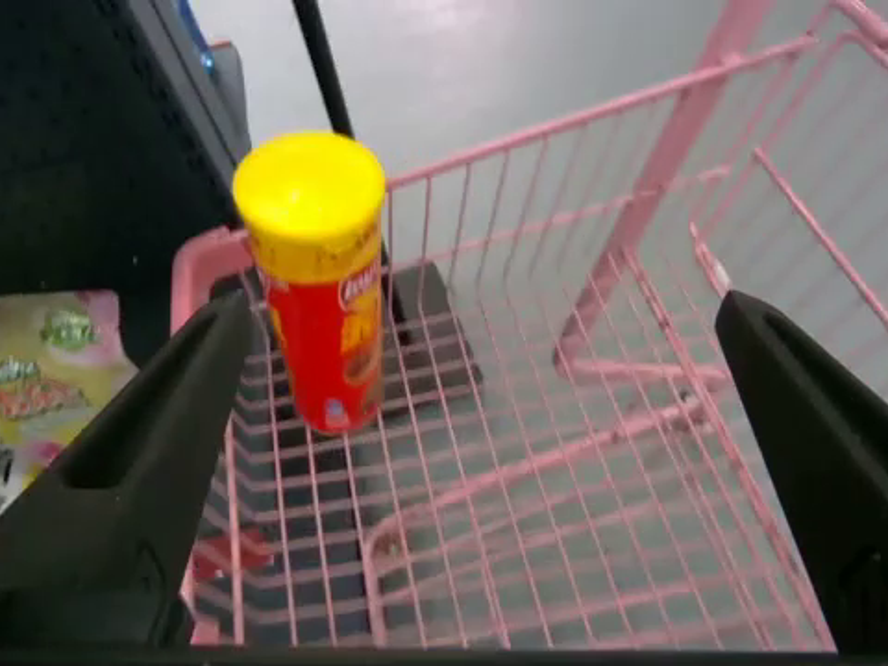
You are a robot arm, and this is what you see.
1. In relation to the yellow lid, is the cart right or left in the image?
Right
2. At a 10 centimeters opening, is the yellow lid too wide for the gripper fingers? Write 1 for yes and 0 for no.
0
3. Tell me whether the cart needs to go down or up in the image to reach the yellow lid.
Up
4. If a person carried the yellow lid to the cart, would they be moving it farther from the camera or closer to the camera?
Farther
